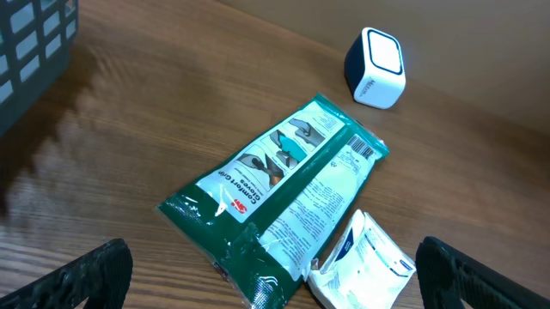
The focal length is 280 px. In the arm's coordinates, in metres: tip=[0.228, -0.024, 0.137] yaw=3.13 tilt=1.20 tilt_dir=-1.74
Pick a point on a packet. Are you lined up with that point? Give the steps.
Packet: pixel (259, 211)
Spot straight below the gripper: below the picture
Error right in the picture ≈ 0.040 m
Error up in the picture ≈ 0.097 m
Picture right, in the arm's axes = (cos(yaw), sin(yaw)) = (cos(3.13), sin(3.13)) = (-1.000, 0.012)
Picture up, in the arm's axes = (-sin(yaw), cos(yaw)) = (-0.012, -1.000)
Move = error right × picture right + error up × picture up = 0.040 × (-1.000, 0.012) + 0.097 × (-0.012, -1.000) = (-0.041, -0.097) m
Target = tip + move = (0.228, -0.024) + (-0.041, -0.097) = (0.187, -0.121) m
Length of the move = √((-0.041)² + (-0.097)²) = 0.105 m
Lined up (within 0.02 m)? 0.105 ≥ 0.02, so no
